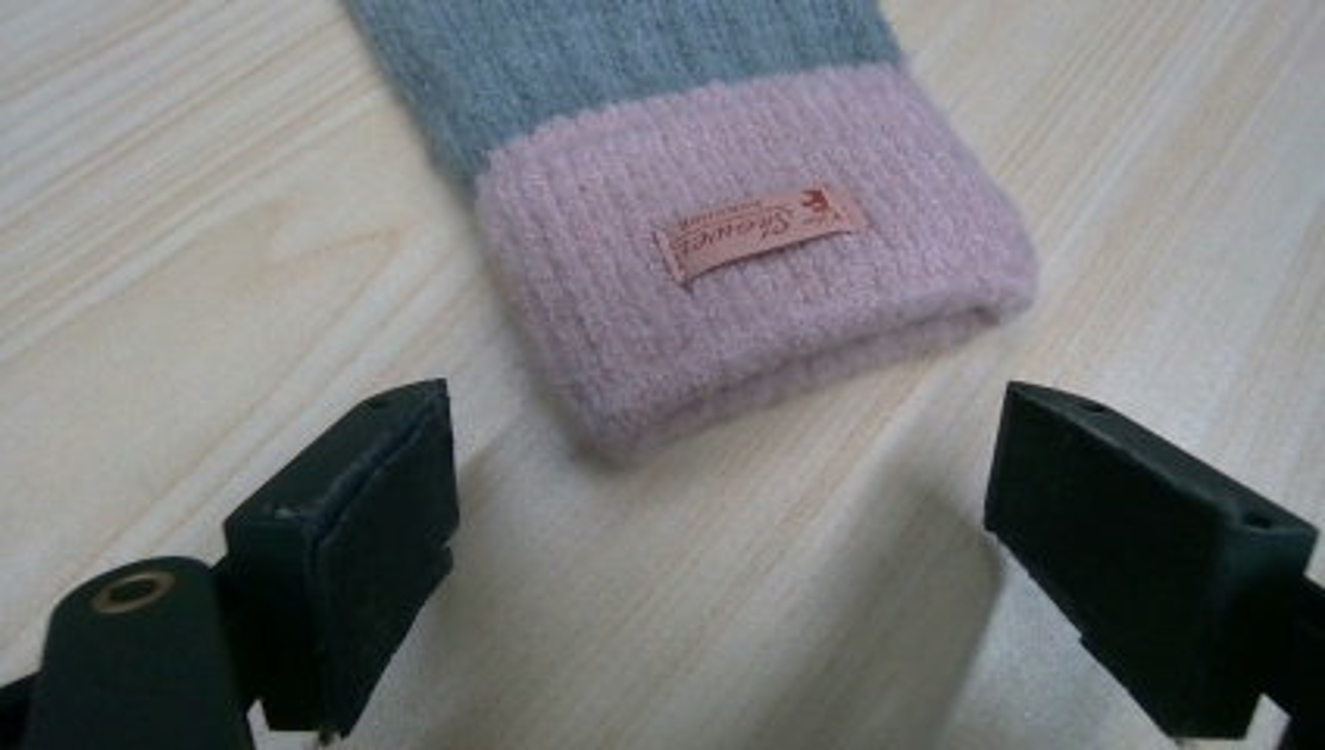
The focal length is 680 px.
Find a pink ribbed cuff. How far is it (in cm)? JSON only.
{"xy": [670, 354], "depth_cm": 9.7}
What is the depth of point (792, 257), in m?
0.104
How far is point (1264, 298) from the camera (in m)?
0.123
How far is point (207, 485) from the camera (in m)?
0.104
